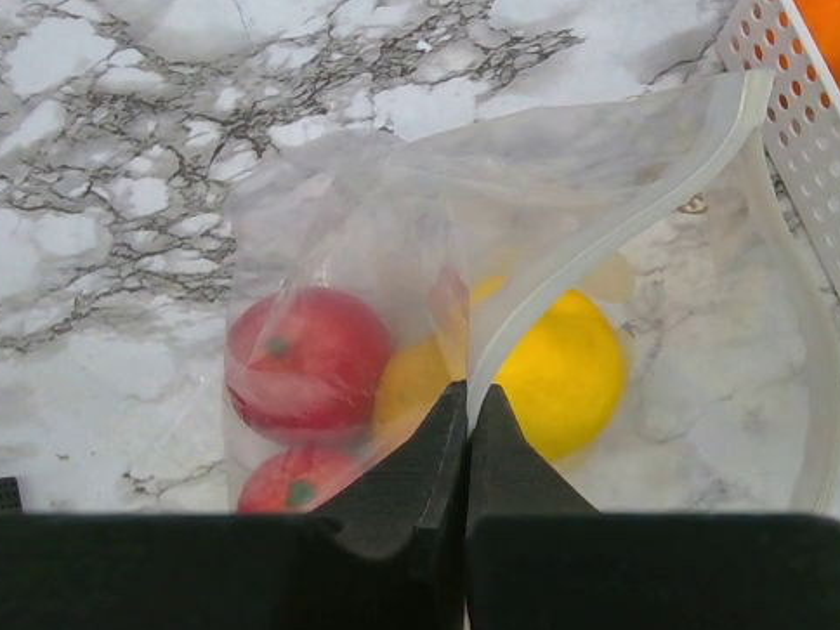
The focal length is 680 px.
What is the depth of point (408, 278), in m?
0.35
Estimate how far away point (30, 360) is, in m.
0.34
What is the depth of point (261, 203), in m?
0.36
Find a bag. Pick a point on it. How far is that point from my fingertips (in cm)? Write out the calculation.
Where the fingertips would meet: at (476, 398), depth: about 14.9 cm
Bag: at (653, 389), depth: about 36.2 cm
Forward = object depth - fingertip depth = 36.2 - 14.9 = 21.3 cm
Right of the fingertips: about 8.5 cm
Down from the fingertips: about 2.2 cm
Distance = sqrt(forward^2 + right^2 + down^2) = sqrt(21.3^2 + 8.5^2 + 2.2^2) = 23.0 cm
